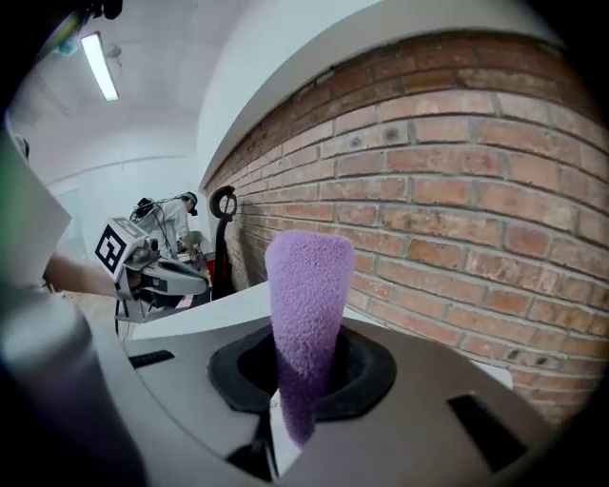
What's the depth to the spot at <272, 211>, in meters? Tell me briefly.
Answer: Around 0.622 m.
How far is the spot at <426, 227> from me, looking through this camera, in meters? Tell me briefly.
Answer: 0.231 m from the camera.
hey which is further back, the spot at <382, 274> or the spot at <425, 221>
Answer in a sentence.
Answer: It would be the spot at <382, 274>.
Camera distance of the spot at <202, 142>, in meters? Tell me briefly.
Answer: About 1.283 m.
